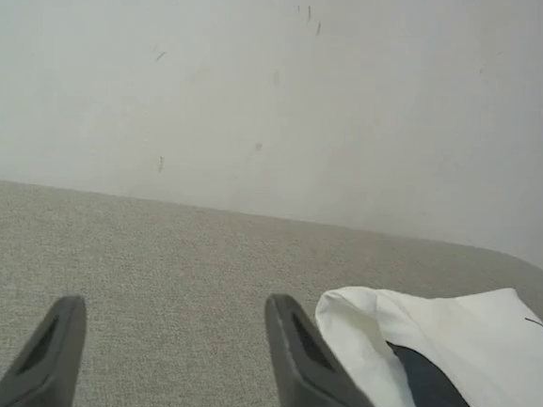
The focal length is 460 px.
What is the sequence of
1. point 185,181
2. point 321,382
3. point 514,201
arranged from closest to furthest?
point 321,382
point 185,181
point 514,201

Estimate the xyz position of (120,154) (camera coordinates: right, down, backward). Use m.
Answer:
(-0.188, -0.062, -0.567)

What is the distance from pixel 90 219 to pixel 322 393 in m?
0.344

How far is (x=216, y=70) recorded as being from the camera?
0.564 m

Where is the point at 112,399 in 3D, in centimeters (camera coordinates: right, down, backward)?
(-7.7, 9.6, -21.2)

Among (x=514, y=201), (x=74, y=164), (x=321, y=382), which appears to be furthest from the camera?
(x=514, y=201)

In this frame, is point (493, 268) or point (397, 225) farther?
point (397, 225)

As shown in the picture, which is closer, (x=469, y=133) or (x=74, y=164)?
(x=74, y=164)

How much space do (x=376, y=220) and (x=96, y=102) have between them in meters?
0.461

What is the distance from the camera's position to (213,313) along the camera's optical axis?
302 mm

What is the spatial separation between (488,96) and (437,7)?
0.168 metres

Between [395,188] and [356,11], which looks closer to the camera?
[356,11]

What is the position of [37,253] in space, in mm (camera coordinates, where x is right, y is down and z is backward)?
(-161, 34, -300)

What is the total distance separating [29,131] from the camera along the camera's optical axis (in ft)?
1.685

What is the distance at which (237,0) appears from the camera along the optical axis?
0.535m

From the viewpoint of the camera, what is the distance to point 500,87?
0.726 metres

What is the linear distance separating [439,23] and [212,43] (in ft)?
0.966

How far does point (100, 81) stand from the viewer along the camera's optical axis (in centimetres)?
51.9

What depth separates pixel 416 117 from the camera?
2.297 feet

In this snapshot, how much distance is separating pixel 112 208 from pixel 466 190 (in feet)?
1.955

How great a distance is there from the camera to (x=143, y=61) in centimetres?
52.7

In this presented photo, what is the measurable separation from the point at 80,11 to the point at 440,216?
62.1cm

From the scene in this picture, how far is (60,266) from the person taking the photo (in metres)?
0.293
